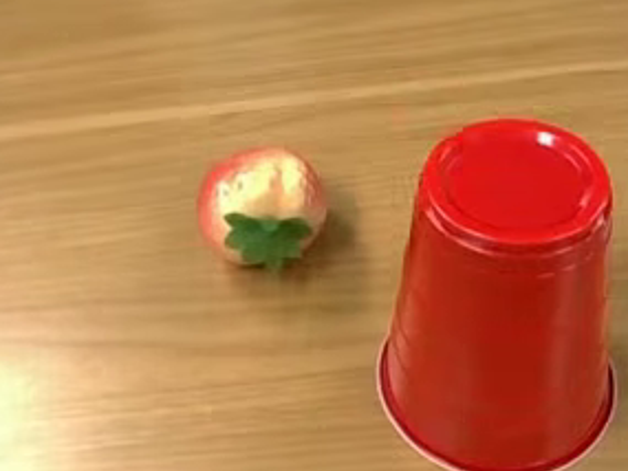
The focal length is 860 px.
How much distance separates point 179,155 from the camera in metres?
0.483

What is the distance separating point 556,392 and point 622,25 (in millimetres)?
312

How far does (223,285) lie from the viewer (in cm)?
41.4

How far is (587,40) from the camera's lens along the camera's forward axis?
0.526m

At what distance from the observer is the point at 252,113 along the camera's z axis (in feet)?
1.651

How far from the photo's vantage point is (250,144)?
484 millimetres

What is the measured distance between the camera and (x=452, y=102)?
0.495 m

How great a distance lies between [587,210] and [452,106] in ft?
0.753

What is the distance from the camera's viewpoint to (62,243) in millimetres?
442

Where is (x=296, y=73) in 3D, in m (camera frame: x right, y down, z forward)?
(-0.011, -0.101, 0.527)

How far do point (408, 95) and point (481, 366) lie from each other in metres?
0.239

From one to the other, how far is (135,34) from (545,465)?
391mm

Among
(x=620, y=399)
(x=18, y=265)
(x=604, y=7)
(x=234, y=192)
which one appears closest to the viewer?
(x=620, y=399)

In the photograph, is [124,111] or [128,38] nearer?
[124,111]

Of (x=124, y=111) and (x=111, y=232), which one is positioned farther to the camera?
(x=124, y=111)

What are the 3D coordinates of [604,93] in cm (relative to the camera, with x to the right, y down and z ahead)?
(16.8, -8.2, 49.0)

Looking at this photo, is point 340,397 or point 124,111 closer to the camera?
point 340,397

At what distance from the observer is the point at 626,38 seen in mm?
524

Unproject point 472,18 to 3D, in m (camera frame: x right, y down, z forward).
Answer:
(0.104, -0.143, 0.554)

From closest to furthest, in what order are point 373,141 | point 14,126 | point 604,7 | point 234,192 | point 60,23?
point 234,192, point 373,141, point 14,126, point 604,7, point 60,23

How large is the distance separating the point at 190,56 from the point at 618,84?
10.41 inches

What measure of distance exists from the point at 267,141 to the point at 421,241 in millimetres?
209

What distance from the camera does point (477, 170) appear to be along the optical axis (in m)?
0.288
